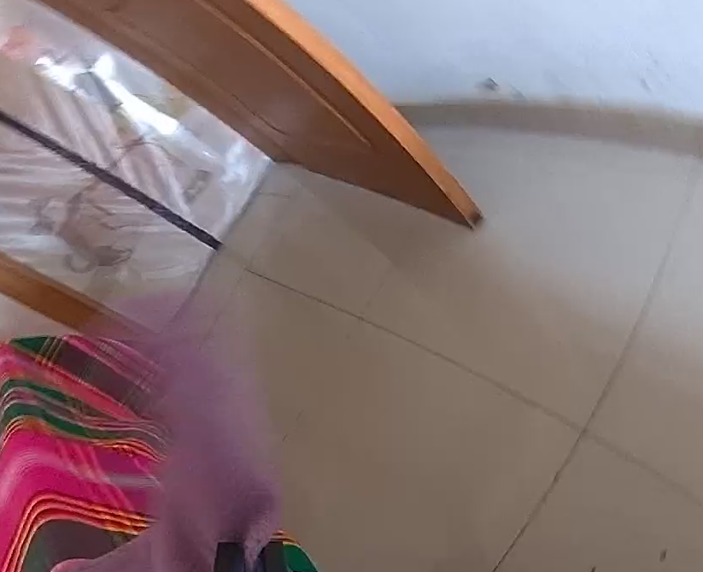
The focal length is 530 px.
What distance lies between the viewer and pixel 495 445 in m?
0.825

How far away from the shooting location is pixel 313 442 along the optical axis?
1.090m

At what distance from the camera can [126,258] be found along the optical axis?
1704 millimetres

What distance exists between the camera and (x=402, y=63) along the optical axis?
1.274 metres

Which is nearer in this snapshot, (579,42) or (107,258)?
(579,42)

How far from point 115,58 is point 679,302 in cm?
172.9

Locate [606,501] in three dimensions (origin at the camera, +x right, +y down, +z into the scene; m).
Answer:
(0.385, 0.281, 0.655)

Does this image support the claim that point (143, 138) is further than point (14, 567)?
Yes

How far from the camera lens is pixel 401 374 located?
1.036 m

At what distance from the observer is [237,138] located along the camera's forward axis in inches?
74.37

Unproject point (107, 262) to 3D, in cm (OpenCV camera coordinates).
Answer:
(-82.0, -11.0, 166.0)

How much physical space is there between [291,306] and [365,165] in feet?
1.393

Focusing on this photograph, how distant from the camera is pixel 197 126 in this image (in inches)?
70.46

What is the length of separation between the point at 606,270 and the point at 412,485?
20.60 inches

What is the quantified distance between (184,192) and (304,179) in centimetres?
44.3

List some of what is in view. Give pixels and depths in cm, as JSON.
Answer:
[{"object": "tiled floor", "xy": [553, 375], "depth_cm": 82.5}]

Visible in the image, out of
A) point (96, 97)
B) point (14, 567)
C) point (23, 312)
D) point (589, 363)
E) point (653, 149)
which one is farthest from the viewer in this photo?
point (96, 97)

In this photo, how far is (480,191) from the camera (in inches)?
45.76
